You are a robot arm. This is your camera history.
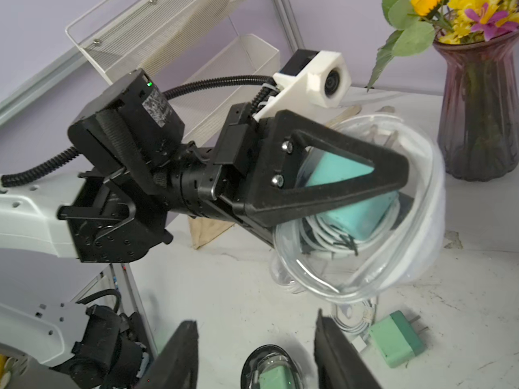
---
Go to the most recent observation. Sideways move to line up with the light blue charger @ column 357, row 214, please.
Right by 2.1 in
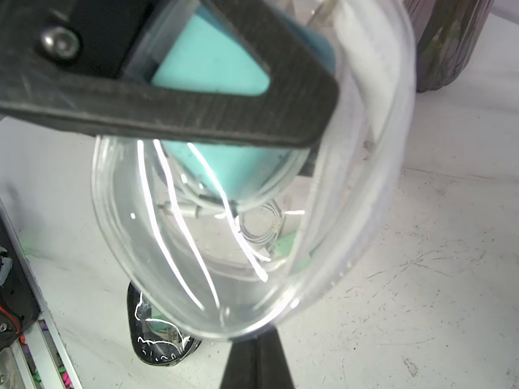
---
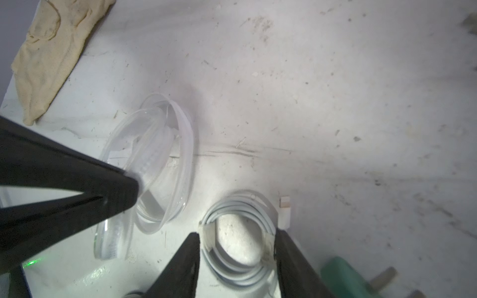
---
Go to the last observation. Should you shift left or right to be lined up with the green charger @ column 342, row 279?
Right
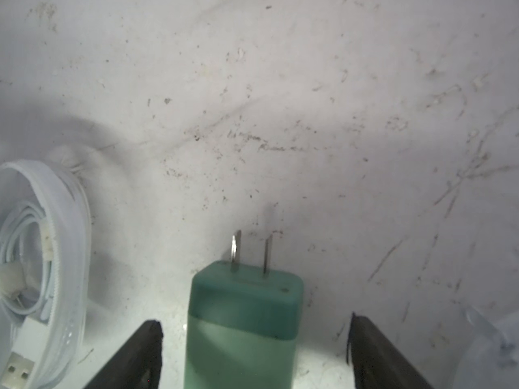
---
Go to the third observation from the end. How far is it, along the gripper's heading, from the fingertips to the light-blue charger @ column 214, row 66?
Around 0.3 in
